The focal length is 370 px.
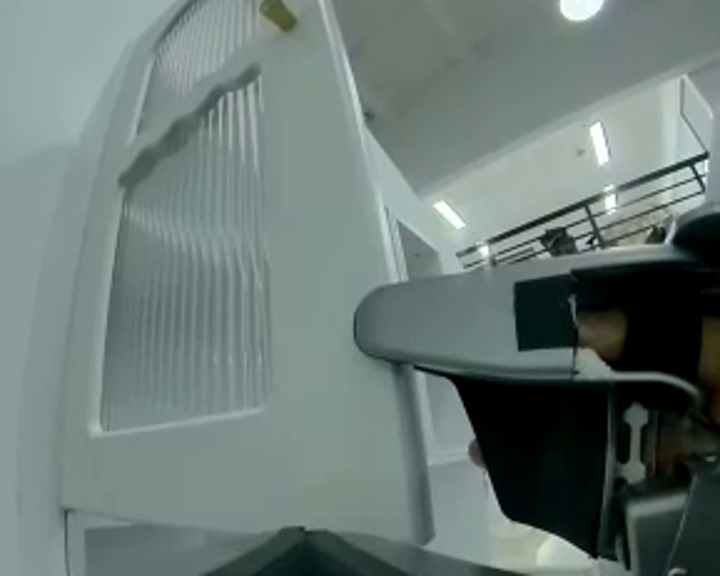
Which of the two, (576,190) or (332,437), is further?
(576,190)

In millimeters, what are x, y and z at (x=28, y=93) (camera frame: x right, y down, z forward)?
(-609, -404, 531)

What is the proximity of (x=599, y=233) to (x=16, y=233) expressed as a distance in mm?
5524

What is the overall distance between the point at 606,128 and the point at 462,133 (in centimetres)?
203.9

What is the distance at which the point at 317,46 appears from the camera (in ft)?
0.693

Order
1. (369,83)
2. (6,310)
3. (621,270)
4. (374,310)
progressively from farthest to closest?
(369,83)
(6,310)
(374,310)
(621,270)

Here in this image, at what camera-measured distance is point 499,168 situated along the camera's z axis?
5.352 m

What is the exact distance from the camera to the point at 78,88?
2.059ft

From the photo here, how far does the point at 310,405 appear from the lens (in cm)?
13.9

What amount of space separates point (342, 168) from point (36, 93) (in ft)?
2.581

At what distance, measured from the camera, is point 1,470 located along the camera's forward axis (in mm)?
317

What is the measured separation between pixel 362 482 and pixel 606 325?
9.4cm

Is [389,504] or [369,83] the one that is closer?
[389,504]

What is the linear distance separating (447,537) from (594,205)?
5.156 m

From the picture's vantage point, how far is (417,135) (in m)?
5.285

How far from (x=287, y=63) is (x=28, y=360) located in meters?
0.522

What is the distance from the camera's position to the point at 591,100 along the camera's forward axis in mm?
4480

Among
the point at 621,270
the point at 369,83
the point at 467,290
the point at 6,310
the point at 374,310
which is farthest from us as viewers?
the point at 369,83

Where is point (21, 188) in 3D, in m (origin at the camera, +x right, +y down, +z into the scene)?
(-0.549, -0.189, 0.477)

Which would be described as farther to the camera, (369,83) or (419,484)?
(369,83)

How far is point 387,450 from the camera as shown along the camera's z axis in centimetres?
12.7

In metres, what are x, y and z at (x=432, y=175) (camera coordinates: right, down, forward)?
(1.012, -1.565, 5.269)

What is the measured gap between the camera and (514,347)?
9.5cm
